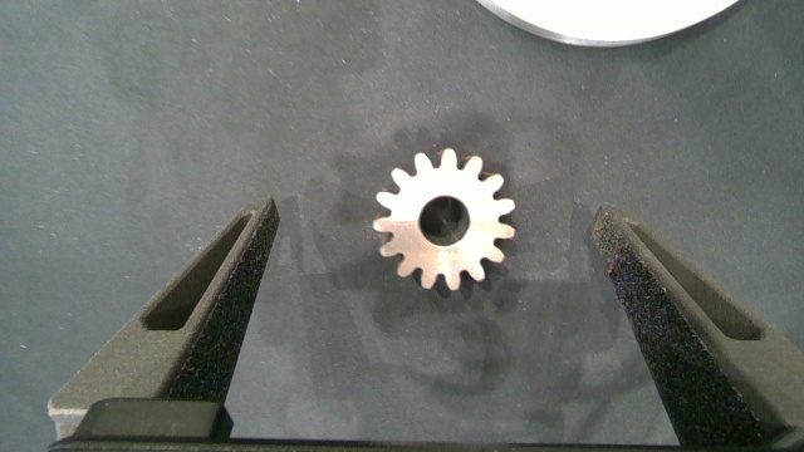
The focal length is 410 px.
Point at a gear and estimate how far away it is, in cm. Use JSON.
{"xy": [454, 249], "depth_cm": 12.2}
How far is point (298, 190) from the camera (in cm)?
14.4
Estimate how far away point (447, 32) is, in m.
0.135
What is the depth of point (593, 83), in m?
0.138
